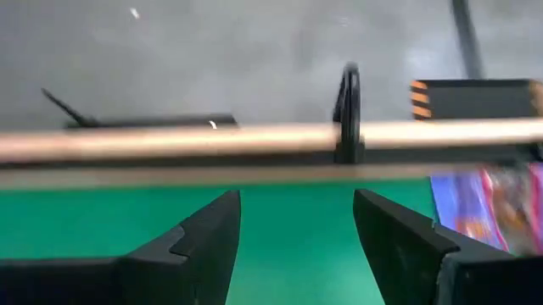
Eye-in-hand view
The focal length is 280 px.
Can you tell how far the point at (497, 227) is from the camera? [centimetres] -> 23 cm
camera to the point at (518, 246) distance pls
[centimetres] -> 22 cm
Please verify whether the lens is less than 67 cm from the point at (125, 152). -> yep
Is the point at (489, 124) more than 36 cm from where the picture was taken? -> nope
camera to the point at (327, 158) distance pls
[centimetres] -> 26 cm
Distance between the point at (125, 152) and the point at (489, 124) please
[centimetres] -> 36 cm
